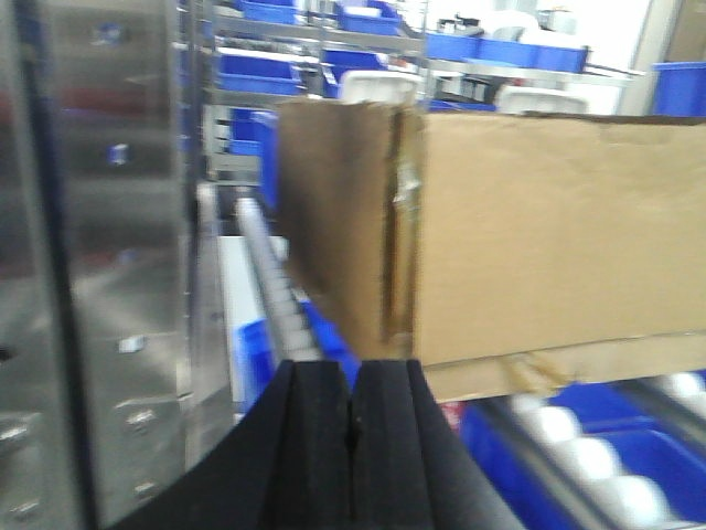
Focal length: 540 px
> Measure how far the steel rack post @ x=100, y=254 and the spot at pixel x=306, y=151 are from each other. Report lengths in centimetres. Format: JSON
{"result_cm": 28.4}
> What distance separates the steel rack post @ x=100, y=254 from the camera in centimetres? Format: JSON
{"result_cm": 24.6}
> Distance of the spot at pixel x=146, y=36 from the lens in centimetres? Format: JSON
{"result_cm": 22.2}
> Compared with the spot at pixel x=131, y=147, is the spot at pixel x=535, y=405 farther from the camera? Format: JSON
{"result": true}
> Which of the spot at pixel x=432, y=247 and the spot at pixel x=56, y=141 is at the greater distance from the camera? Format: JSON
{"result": "spot at pixel x=432, y=247"}
